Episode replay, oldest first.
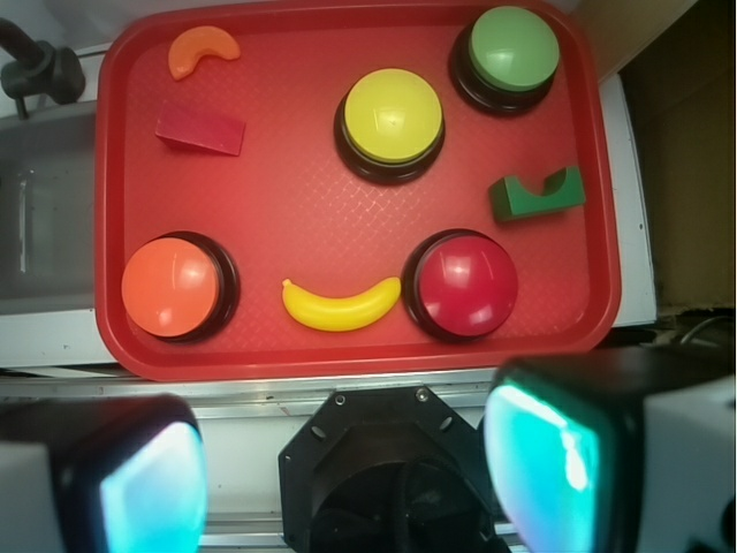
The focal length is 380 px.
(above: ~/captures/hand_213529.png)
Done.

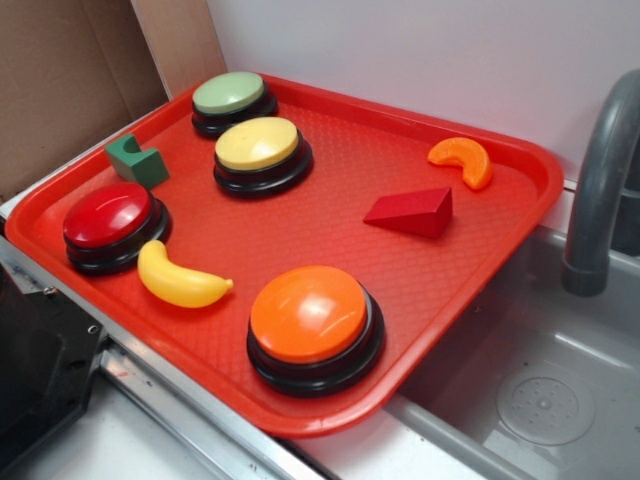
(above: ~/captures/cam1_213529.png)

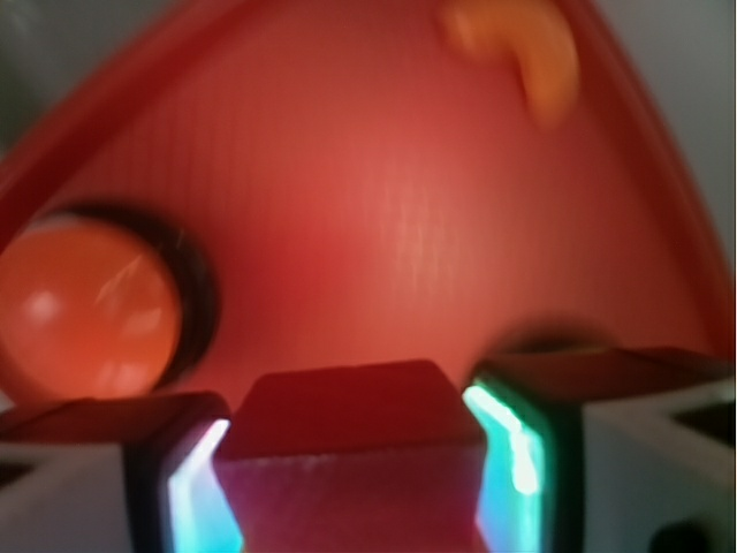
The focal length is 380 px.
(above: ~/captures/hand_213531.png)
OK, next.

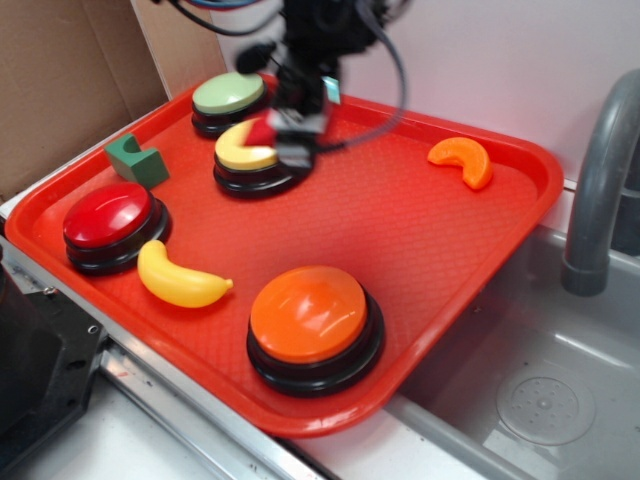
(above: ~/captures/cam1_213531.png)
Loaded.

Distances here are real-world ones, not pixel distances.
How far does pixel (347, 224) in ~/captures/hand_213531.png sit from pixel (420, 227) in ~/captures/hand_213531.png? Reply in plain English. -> Just about 31 millimeters.
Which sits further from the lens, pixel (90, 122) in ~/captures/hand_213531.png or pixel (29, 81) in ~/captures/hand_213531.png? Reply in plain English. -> It's pixel (29, 81) in ~/captures/hand_213531.png.
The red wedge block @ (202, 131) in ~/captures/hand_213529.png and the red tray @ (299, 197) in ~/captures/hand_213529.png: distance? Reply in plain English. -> 92 millimeters or so.
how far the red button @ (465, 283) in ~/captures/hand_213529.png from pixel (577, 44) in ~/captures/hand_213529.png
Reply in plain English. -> It's about 225 millimeters.
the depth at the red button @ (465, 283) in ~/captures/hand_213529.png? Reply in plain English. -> Roughly 260 millimeters.
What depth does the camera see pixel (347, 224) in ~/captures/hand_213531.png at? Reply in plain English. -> Maybe 159 millimeters.
